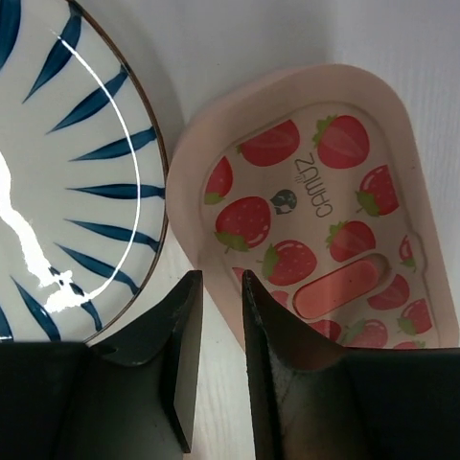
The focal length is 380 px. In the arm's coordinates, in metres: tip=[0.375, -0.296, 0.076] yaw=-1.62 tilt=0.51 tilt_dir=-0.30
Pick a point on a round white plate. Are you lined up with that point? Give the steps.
Round white plate: pixel (36, 163)
Going straight down, the gripper lands at: (217, 268)
Error right in the picture ≈ -0.080 m
Error up in the picture ≈ 0.038 m
Picture right, in the arm's axes = (cos(yaw), sin(yaw)) = (cos(-1.62), sin(-1.62)) = (-0.049, -0.999)
Picture up, in the arm's axes = (-sin(yaw), cos(yaw)) = (0.999, -0.049)
Move = error right × picture right + error up × picture up = -0.080 × (-0.049, -0.999) + 0.038 × (0.999, -0.049) = (0.042, 0.078) m
Target = tip + move = (0.375, -0.296) + (0.042, 0.078) = (0.417, -0.218) m
Distance to move = √(0.042² + 0.078²) = 0.089 m
Lined up (within 0.02 m)? 0.089 ≥ 0.02, so no
